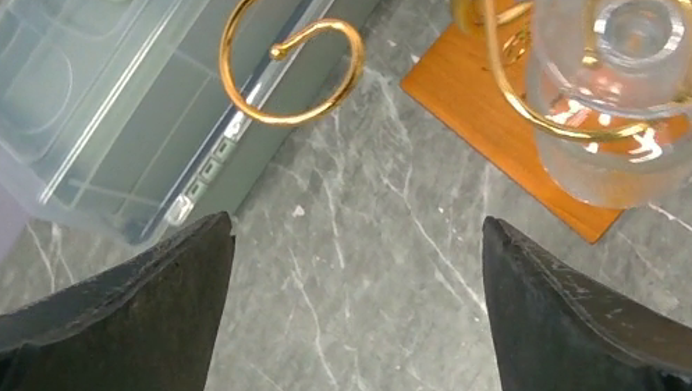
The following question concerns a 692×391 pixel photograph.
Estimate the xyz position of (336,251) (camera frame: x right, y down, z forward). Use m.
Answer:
(-0.008, 0.050, 0.550)

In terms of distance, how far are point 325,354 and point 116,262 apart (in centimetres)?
25.3

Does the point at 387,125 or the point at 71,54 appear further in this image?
the point at 387,125

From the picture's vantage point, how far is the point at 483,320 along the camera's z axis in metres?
0.492

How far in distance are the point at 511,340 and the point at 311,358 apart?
0.448 meters

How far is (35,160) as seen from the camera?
41.4 centimetres

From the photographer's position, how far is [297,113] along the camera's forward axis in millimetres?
563

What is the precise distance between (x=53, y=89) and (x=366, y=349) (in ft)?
1.045

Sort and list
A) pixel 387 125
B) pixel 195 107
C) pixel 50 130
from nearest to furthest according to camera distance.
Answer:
pixel 50 130
pixel 195 107
pixel 387 125

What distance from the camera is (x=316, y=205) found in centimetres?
56.4

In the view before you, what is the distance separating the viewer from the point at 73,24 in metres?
0.419

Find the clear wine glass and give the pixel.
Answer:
[611,148]

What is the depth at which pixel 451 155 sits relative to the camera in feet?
1.715

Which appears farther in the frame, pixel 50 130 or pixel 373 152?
pixel 373 152

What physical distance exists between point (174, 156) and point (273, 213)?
138mm

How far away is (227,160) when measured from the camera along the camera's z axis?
19.28 inches

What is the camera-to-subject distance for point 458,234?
51.0 cm

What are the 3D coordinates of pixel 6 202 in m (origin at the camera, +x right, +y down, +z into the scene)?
(-0.367, 0.007, 0.668)
